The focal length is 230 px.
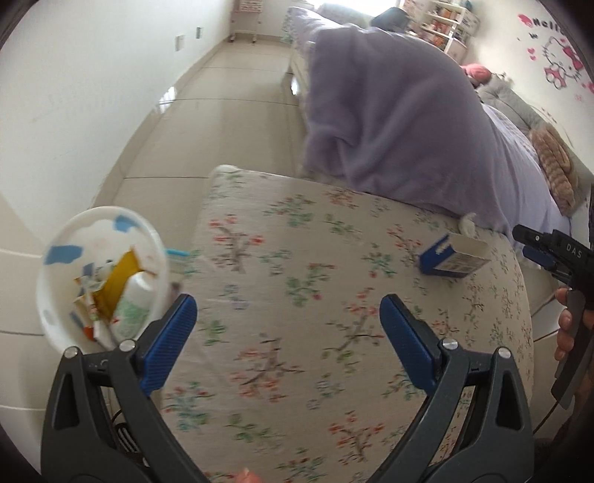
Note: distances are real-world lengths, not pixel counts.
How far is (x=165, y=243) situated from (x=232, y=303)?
17.67 inches

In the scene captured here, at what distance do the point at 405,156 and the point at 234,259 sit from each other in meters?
0.242

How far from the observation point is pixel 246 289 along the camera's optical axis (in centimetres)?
19.2

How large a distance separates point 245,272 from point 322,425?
6.02 inches

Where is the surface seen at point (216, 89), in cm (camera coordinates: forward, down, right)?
(104.5, -81.1, -40.1)

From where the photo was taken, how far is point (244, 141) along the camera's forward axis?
810mm

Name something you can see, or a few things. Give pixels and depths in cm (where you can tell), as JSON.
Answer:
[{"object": "white trash bin", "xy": [100, 279]}, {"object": "cushion", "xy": [297, 297], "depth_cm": 19.7}, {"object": "white wall", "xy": [74, 93]}, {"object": "purple blanket", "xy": [390, 123], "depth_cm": 24.0}]

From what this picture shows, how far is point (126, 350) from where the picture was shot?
58 mm

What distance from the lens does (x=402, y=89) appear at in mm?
214

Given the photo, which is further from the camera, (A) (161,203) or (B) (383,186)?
(A) (161,203)

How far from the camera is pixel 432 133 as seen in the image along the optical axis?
229 mm

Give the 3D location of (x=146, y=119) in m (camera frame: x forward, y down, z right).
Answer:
(0.692, -0.456, -0.562)

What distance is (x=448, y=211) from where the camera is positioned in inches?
11.85

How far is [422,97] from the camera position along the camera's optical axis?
0.684 feet

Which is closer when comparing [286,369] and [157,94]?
[286,369]

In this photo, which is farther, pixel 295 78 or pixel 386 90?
pixel 295 78

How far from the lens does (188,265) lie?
192 millimetres

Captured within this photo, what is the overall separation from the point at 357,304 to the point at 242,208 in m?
0.149
